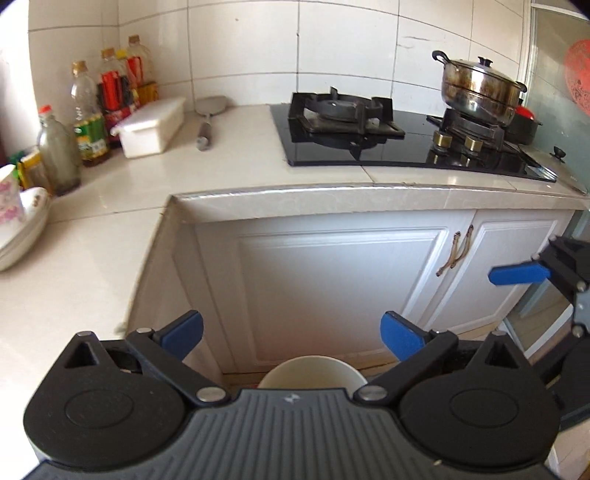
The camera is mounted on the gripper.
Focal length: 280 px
Please tell me whether pixel [187, 209] or the countertop @ [92, 235] is farther from the camera. Pixel [187, 209]
Checking: how far is the countertop @ [92, 235] from pixel [87, 99]? 0.349 metres
In this photo, does pixel [126, 266] lie less than 0.4 metres from the point the shot was taken from? Yes
